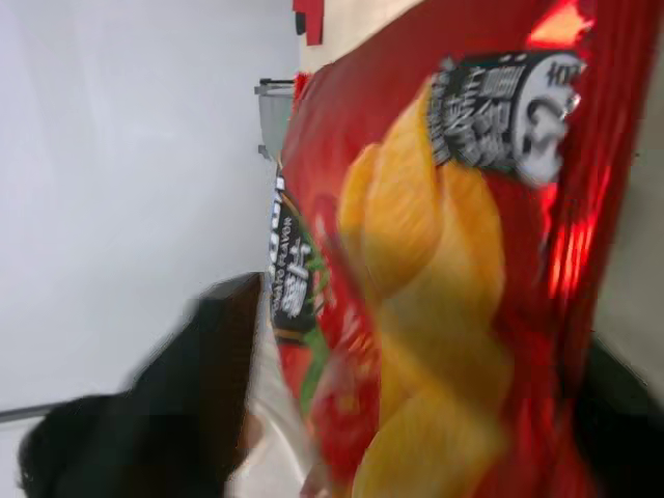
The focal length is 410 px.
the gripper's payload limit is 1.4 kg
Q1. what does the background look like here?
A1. it's mostly a plain, pale grey-white area, with some beige surface showing on the right.

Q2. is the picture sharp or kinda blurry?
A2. blurry in places, especially up close

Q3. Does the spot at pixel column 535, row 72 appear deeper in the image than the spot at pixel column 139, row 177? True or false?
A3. false

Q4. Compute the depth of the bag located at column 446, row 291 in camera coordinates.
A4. Close to 8 centimetres.

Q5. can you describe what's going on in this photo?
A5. a shiny red snack packet with yellow chips and tomatoes printed on it fills much of the view, close to the camera. dark, blurry gripper fingers show at the lower edges. behind it there's a plain pale area, with a greyish container and some red things near the top.

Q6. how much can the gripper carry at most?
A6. 1.4 kg

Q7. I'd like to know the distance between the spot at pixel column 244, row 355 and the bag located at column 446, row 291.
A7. The distance is about 4 centimetres.

